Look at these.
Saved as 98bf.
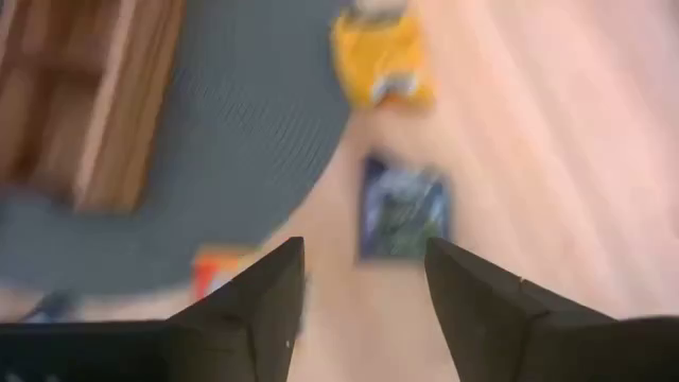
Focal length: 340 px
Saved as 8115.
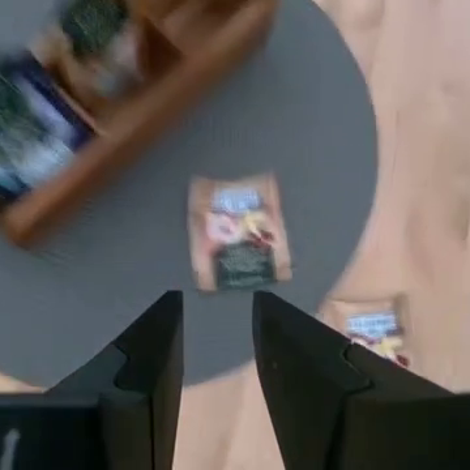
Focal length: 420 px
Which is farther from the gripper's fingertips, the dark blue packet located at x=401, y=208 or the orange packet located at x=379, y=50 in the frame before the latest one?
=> orange packet
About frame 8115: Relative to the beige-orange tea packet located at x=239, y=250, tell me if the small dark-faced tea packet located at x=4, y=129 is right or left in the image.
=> left
